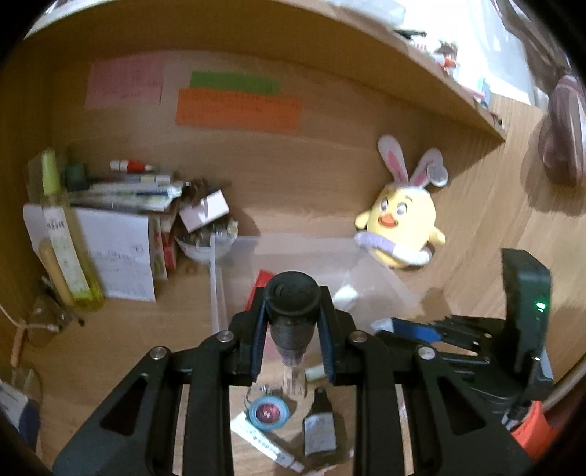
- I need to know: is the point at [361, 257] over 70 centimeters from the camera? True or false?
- False.
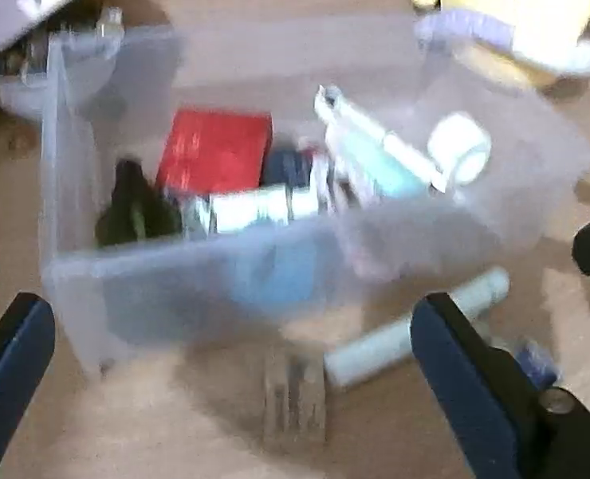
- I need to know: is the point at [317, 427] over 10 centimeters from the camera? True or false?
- True.
